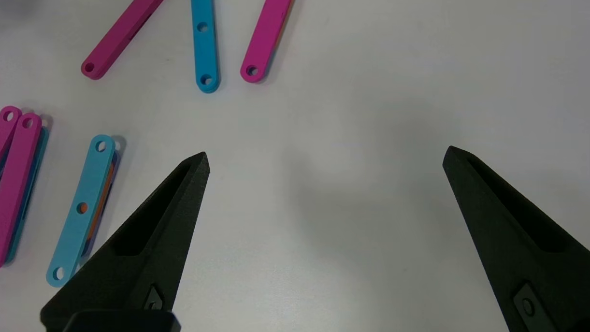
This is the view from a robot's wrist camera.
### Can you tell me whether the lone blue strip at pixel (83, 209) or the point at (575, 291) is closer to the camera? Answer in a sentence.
Between the point at (575, 291) and the lone blue strip at pixel (83, 209), the nearer to the camera turns out to be the point at (575, 291).

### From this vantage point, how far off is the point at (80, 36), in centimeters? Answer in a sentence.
The range from the camera to the point at (80, 36) is 29.7 centimeters.

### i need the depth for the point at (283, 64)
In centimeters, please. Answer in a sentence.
The point at (283, 64) sits 26.2 centimeters from the camera.

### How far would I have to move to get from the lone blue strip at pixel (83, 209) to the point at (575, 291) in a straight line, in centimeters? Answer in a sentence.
distance from the lone blue strip at pixel (83, 209) to the point at (575, 291) is roughly 29.2 centimeters

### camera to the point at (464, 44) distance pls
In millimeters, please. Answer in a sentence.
The camera is separated from the point at (464, 44) by 244 millimeters.

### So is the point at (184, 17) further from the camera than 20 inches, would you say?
No

